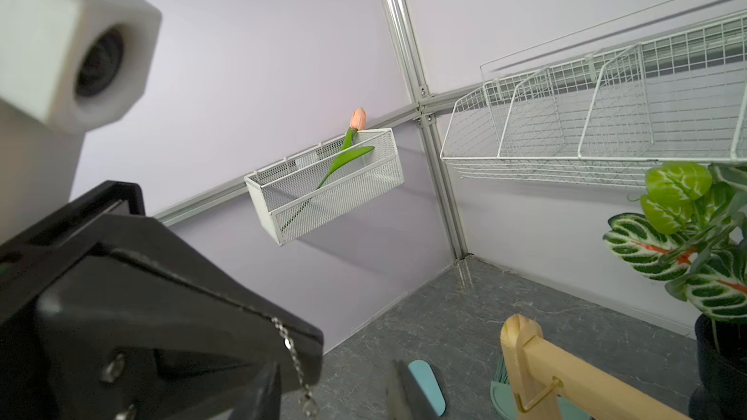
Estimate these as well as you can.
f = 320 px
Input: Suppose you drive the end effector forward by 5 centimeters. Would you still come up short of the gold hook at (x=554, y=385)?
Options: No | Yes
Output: Yes
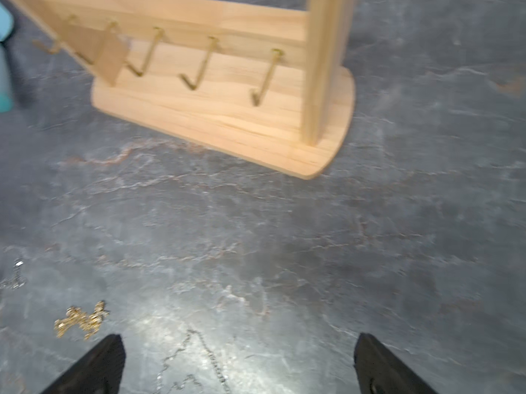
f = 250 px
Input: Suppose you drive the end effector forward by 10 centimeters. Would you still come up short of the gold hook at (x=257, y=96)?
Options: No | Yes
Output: Yes
